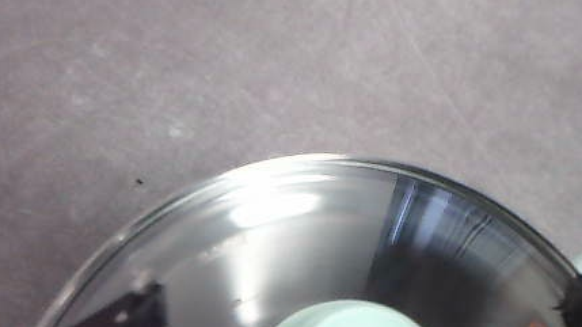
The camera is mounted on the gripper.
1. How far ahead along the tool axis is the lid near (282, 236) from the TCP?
5.0 cm.
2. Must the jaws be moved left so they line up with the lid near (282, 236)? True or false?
True.
